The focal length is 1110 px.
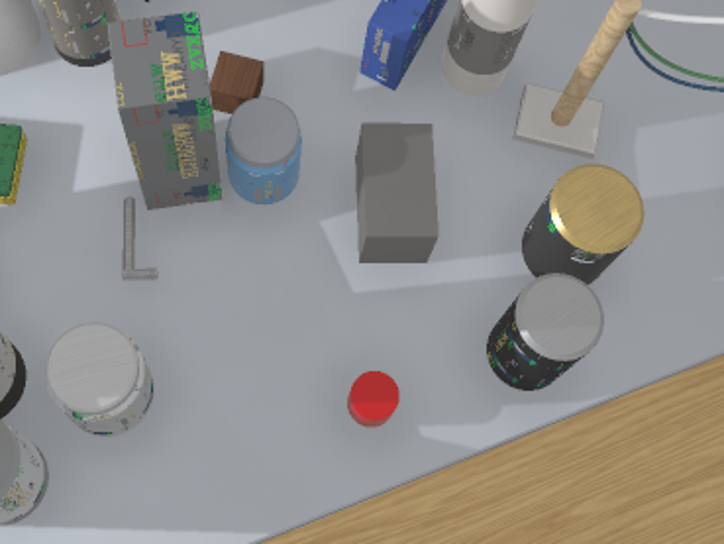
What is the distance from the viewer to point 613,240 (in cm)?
84.9

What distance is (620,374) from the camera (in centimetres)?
93.3

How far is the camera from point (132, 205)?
93.4cm

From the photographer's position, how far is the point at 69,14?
0.889 m

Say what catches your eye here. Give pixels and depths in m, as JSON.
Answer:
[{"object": "block", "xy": [395, 193], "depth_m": 0.888}]

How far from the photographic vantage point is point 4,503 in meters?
0.779

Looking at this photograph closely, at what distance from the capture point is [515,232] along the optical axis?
963mm

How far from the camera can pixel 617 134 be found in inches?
39.30

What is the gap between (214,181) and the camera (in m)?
0.907
